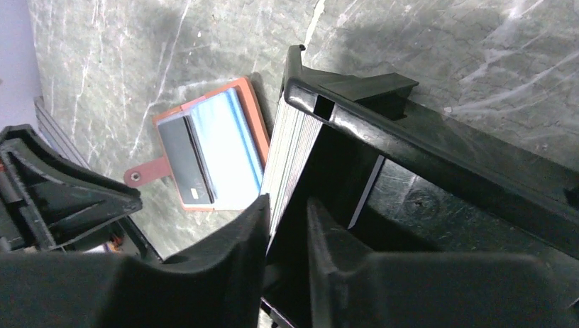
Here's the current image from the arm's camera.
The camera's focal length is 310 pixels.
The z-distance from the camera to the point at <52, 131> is 60.0 centimeters.
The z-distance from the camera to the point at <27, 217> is 26.7 centimeters.
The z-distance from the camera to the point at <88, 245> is 45.9 centimeters.
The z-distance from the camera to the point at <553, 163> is 12.6 centimeters.
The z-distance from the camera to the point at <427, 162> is 8.6 centimeters.
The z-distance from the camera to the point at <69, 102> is 49.4 centimeters.
